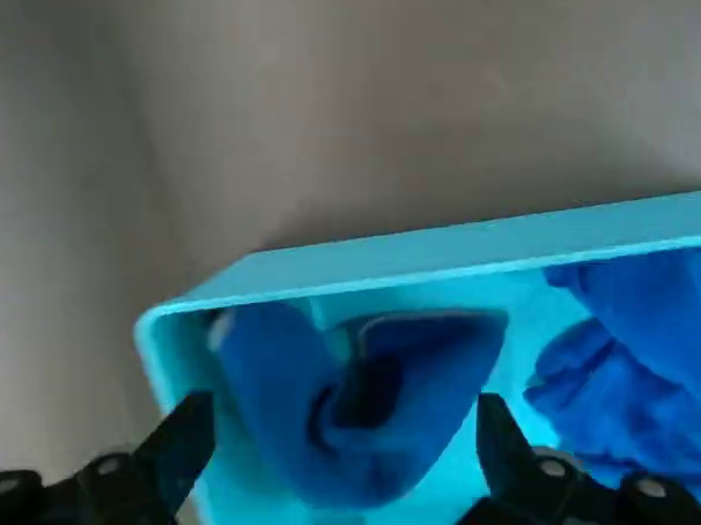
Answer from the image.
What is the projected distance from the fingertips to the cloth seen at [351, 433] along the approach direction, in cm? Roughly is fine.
The cloth seen at [351, 433] is 5 centimetres ahead.

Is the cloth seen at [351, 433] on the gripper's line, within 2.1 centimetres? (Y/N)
N.

